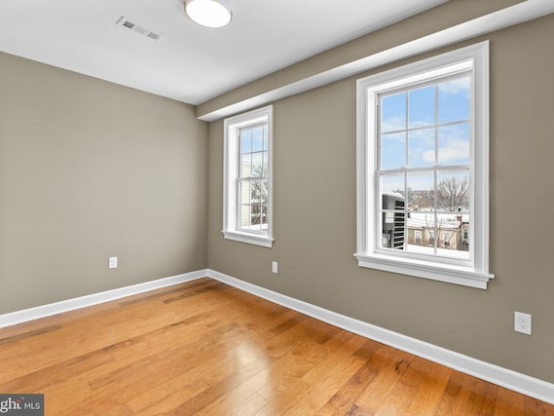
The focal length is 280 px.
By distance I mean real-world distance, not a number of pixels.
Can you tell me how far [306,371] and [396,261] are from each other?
1.11m

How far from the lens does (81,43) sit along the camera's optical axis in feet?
8.44

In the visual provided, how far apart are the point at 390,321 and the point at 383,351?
25cm

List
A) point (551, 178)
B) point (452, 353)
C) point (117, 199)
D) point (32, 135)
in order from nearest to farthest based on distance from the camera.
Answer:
point (551, 178), point (452, 353), point (32, 135), point (117, 199)

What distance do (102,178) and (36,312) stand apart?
1503mm

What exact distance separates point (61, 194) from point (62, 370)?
1821mm

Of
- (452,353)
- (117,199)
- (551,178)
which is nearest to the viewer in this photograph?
(551,178)

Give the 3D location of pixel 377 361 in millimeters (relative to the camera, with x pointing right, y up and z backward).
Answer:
(767, -1169, -2127)

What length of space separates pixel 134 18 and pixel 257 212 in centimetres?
237

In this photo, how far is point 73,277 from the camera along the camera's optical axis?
320 centimetres

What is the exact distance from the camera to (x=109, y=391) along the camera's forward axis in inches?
73.0

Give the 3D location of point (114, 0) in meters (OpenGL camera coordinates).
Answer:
(-1.12, 1.44, -2.02)

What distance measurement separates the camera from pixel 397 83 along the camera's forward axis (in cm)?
239

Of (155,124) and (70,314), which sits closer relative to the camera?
(70,314)

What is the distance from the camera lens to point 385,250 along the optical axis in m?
2.52

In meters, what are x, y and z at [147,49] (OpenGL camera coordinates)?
(-1.18, 1.45, -2.64)

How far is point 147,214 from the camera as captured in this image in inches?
148

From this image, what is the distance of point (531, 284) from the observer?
1745 mm

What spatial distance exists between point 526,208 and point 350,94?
5.44 ft

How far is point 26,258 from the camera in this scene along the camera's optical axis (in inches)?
114

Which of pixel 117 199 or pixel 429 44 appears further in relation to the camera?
pixel 117 199

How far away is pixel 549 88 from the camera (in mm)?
1684

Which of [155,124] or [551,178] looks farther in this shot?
[155,124]
